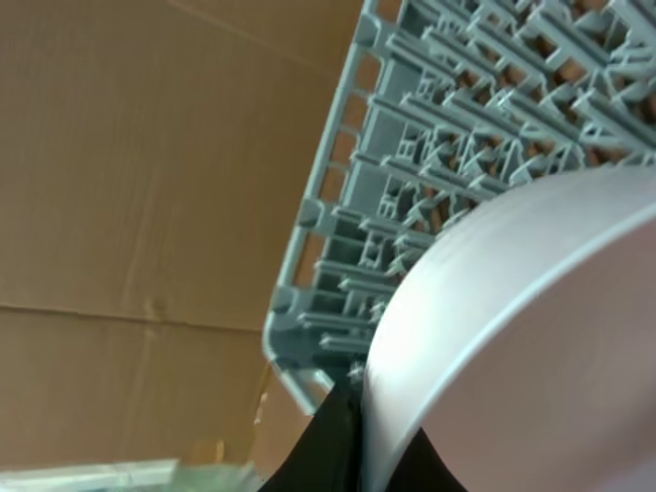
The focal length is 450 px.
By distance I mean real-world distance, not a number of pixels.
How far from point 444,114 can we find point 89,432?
1.880ft

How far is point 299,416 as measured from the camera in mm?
574

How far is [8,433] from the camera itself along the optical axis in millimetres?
548

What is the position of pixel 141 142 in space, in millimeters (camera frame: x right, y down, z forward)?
(-215, -120, 533)

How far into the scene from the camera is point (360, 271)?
437 millimetres

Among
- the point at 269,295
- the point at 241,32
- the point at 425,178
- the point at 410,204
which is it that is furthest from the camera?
the point at 269,295

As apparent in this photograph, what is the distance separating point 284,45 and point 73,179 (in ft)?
0.98

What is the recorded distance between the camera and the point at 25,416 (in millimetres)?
550

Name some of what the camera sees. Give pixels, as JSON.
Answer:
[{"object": "bowl", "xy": [581, 343]}]

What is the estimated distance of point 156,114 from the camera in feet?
1.75

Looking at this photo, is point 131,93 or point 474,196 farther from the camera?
point 131,93

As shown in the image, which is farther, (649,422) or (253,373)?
(253,373)

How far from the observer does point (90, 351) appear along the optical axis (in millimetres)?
564

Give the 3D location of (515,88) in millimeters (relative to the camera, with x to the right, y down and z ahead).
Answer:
(152, -128, 346)

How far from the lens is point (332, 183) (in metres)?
0.46

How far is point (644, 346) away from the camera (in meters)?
0.10

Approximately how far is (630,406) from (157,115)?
543 mm

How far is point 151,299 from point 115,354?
0.08m
